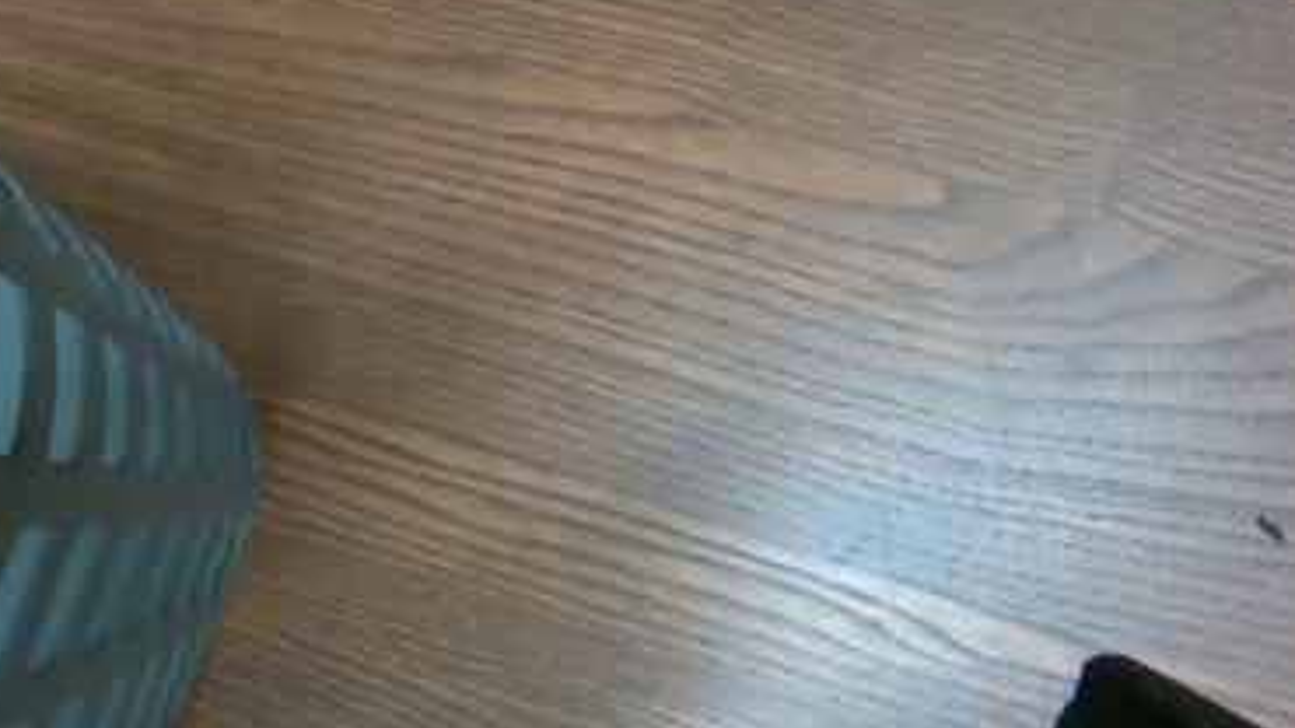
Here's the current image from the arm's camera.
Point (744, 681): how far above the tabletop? 0.0 centimeters
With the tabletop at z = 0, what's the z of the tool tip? 25.3 centimeters
